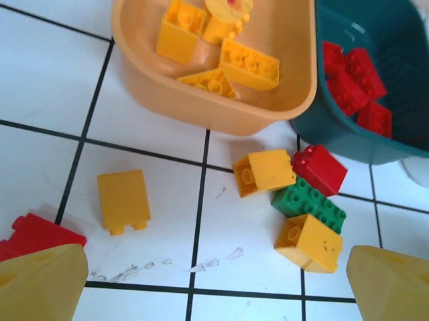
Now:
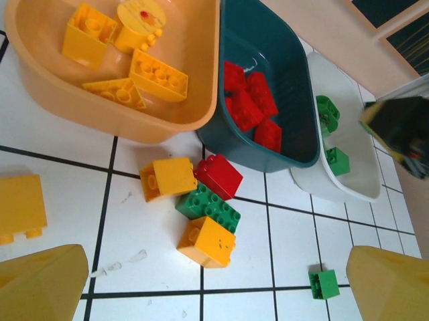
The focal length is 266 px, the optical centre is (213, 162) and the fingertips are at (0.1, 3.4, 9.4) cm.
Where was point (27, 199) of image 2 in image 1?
[133, 193]
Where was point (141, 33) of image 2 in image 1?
[228, 21]
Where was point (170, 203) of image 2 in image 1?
[266, 199]
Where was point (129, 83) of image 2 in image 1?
[220, 73]
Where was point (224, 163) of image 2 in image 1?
[326, 154]
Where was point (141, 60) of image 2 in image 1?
[229, 49]
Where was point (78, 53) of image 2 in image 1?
[170, 49]
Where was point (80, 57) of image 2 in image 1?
[172, 53]
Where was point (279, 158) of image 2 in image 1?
[391, 147]
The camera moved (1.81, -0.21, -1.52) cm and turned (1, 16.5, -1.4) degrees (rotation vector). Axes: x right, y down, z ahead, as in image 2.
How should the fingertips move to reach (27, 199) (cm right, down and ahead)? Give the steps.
Same point in image 1: (133, 193)
Lens distortion: small, but there's too little parallax to triangulate reliably
Estimated depth ≈ 17.9 cm
Right of the camera ≈ -12.7 cm
Down from the camera ≈ 2.6 cm
Offset = (right, down, depth) - fingertips = (-12.7, 2.6, 17.9) - (0.1, 3.4, 9.4) = (-12.8, -0.8, 8.5) cm
Between the fingers? no
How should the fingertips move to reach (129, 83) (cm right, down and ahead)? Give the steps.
Same point in image 1: (220, 73)
Lens distortion: small
With the camera's turn undone = (220, 73) rotated by (-1, -16.5, 1.4) degrees = (144, 75)
Parallax in x = 144 - 129 = 15 px
Pixels from centre = 144 - 213 = -69 px
Depth = (focal length * move right - pixels from centre * move ahead) / parallax = (266 * 1.81 - (-69) * (-1.52)) / 15 = (481.46 - 104.88) / 15 = 376.58 / 15 = 25.1 cm
Right of the camera = (x - centre x) * depth / focal length = (129 - 213) * 25.1 / 266 = -7.9 cm
Down from the camera = (y - centre y) * depth / focal length = (83 - 162) * 25.1 / 266 = -7.5 cm
Offset = (right, down, depth) - fingertips = (-7.9, -7.5, 25.1) - (0.1, 3.4, 9.4) = (-8.0, -10.9, 15.7) cm
Between the fingers? no
